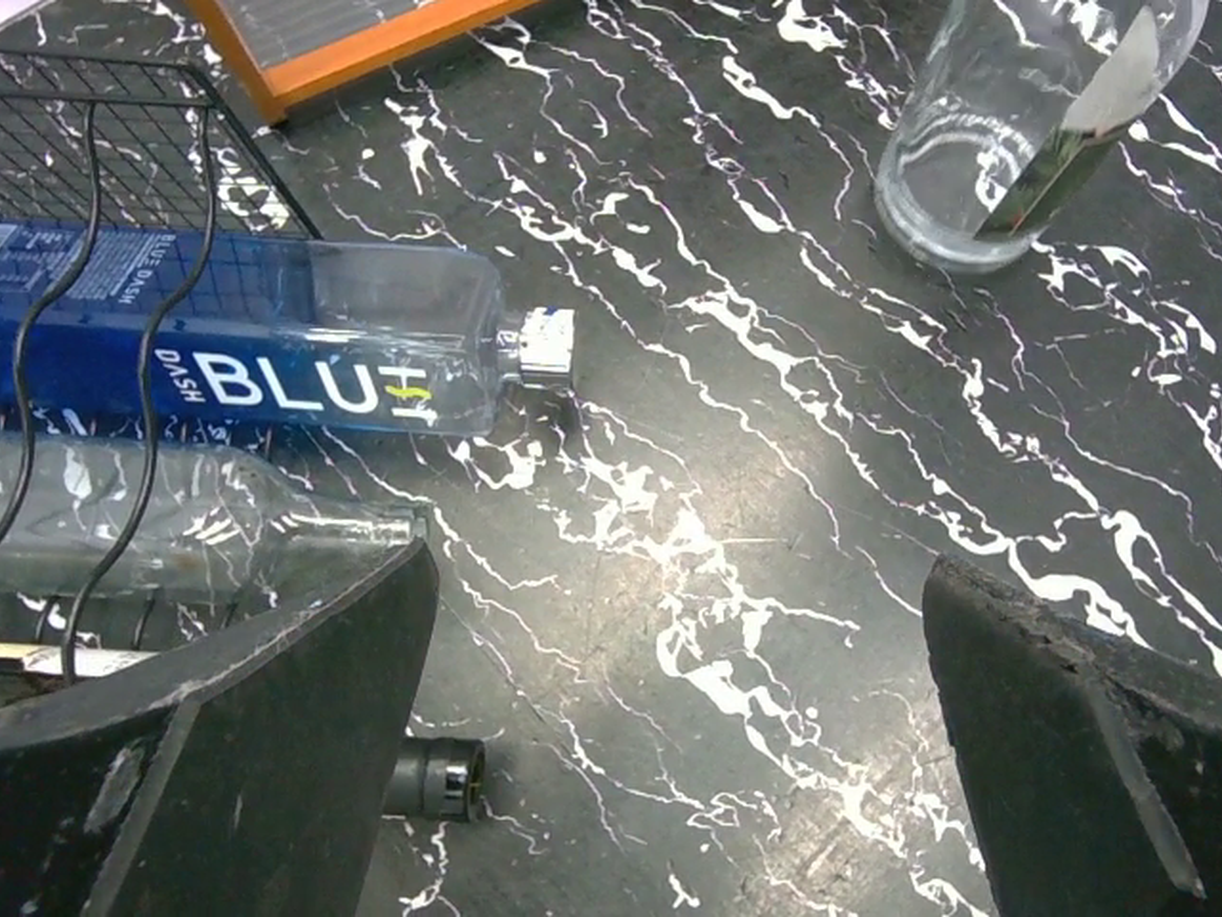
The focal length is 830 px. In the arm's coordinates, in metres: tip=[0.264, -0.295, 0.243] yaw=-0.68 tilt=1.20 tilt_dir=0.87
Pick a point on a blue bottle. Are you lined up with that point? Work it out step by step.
Blue bottle: pixel (327, 333)
Spot straight below the gripper: (646, 670)
Offset right in the picture ≈ -0.126 m
Offset up in the picture ≈ 0.117 m
Picture right, in the arm's axes = (cos(yaw), sin(yaw)) = (cos(-0.68), sin(-0.68)) = (0.778, -0.629)
Picture up, in the arm's axes = (-sin(yaw), cos(yaw)) = (0.629, 0.778)
Move = offset right × picture right + offset up × picture up = -0.126 × (0.778, -0.629) + 0.117 × (0.629, 0.778) = (-0.024, 0.170) m
Goal = tip + move = (0.264, -0.295) + (-0.024, 0.170) = (0.240, -0.125) m
Length of the move = √((-0.024)² + 0.170²) = 0.172 m
Lined up (within 0.02 m)? 0.172 ≥ 0.02, so no
